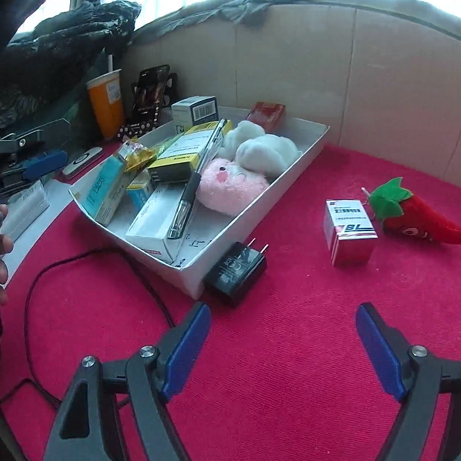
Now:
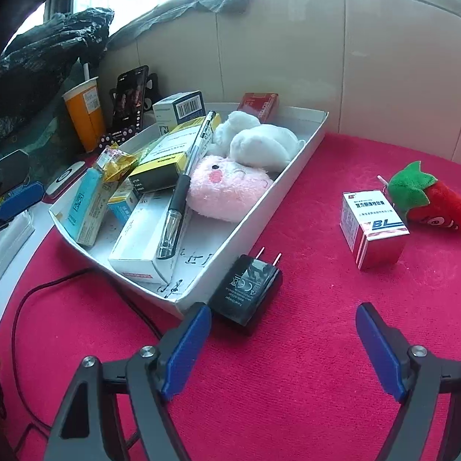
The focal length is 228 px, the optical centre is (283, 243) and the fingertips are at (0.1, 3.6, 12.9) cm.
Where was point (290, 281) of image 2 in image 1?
[272, 267]
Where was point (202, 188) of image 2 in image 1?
[210, 185]
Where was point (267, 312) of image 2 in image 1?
[251, 290]
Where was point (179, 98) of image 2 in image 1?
[196, 102]
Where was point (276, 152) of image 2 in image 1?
[275, 161]
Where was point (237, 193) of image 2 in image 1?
[238, 192]
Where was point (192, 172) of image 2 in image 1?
[202, 170]
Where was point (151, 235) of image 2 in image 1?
[163, 219]
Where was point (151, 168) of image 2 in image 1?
[168, 163]
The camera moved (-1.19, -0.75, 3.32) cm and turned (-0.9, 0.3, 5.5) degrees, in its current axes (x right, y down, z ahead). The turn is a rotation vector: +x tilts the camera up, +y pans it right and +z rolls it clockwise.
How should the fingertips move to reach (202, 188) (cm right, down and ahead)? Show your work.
Match in image 1: (210, 185)
Lens distortion: small
Corrected for the turn = (210, 185) rotated by (0.9, -0.3, -5.5) degrees = (203, 188)
Shift in x = 203 − 202 = 1 px, too small to triangulate
Depth ≈ 15.1 cm
Right of the camera ≈ -5.7 cm
Down from the camera ≈ -3.9 cm
From the fingertips = (right, down, depth) − fingertips = (-5.7, -3.9, 15.1) − (0.1, 3.6, 12.9) = (-5.8, -7.5, 2.2) cm
Would closing now pinch that exact spot? no
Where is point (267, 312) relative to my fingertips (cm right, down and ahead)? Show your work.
Match in image 1: (251, 290)
Lens distortion: small
Corrected for the turn = (251, 290) rotated by (0.9, -0.3, -5.5) degrees = (254, 289)
Shift in y = 289 − 312 = -23 px
Pixels from centre = 289 − 243 = 46 px
Depth = (focal length × move down − pixels from centre × move ahead) / shift = (228 × (-0.75) − 46 × 3.32) / (-23) = (-171 − 152.72) / (-23) = -323.72 / (-23) = 14.1 cm
Right of the camera = (x − centre x) × depth / focal length = (267 − 283) × 14.1 / 228 = -1.0 cm
Down from the camera = (y − centre y) × depth / focal length = (312 − 243) × 14.1 / 228 = 4.3 cm
From the fingertips = (right, down, depth) − fingertips = (-1.0, 4.3, 14.1) − (0.1, 3.6, 12.9) = (-1.1, 0.7, 1.2) cm
Would closing now pinch that exact spot? maybe
